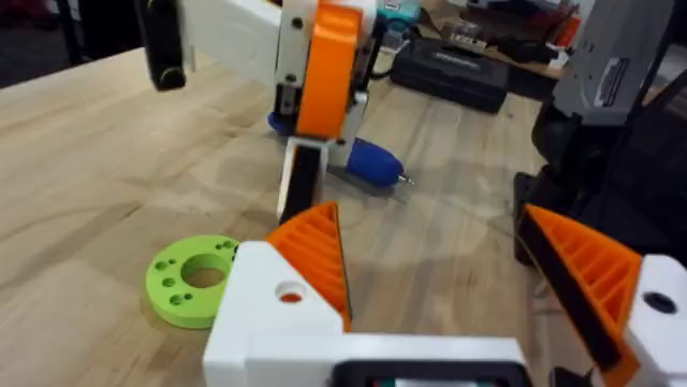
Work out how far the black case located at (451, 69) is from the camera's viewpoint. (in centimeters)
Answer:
71.2
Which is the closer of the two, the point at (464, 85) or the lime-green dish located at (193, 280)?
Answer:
lime-green dish located at (193, 280)
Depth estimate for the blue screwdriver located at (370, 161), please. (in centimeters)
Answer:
45.5
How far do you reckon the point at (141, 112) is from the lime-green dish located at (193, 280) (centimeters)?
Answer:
30.8
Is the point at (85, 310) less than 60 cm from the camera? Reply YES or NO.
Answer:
YES
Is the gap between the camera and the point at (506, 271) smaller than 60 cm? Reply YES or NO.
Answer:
YES
